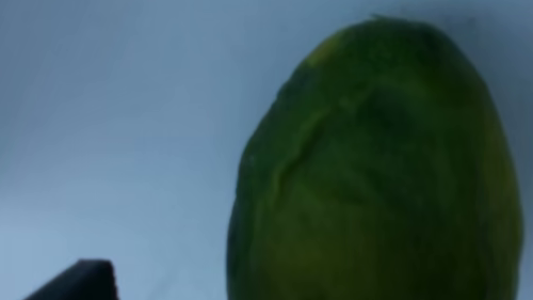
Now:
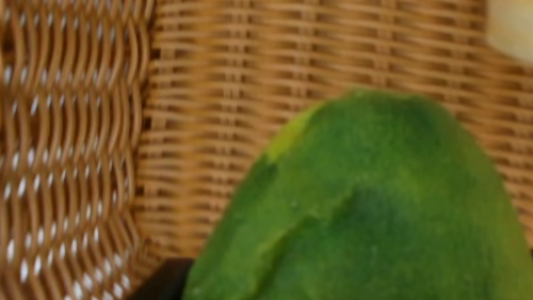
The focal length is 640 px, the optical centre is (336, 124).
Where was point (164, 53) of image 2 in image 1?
out of view
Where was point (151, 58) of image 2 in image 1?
out of view
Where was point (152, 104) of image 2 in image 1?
out of view
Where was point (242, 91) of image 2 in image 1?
out of view
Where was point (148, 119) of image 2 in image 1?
out of view
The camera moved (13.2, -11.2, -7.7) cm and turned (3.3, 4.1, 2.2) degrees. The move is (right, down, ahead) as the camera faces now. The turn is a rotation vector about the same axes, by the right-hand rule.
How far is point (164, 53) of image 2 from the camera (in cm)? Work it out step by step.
In image 1: out of view, so can't triangulate
Estimated depth ~ 22.6 cm
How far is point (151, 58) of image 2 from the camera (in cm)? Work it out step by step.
In image 1: out of view, so can't triangulate
Estimated depth ~ 22.8 cm
